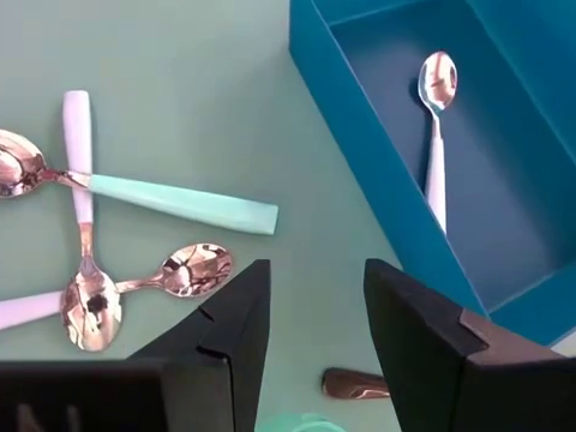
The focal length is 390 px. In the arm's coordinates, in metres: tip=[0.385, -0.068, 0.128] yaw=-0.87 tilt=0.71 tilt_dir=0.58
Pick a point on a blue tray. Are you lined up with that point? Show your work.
Blue tray: at (559, 119)
Where the gripper would land, going straight down: (285, 320)
Error right in the picture ≈ 0.207 m
Error up in the picture ≈ 0.149 m
Picture right, in the arm's axes = (cos(yaw), sin(yaw)) = (cos(-0.87), sin(-0.87)) = (0.645, -0.764)
Picture up, in the arm's axes = (-sin(yaw), cos(yaw)) = (0.764, 0.645)
Move = error right · picture right + error up · picture up = 0.207 · (0.645, -0.764) + 0.149 · (0.764, 0.645) = (0.247, -0.062) m
New position = tip + move = (0.385, -0.068) + (0.247, -0.062) = (0.632, -0.130) m
Length of the move = √(0.247² + (-0.062)²) = 0.255 m
Lined up (within 0.02 m)? 0.255 ≥ 0.02, so no
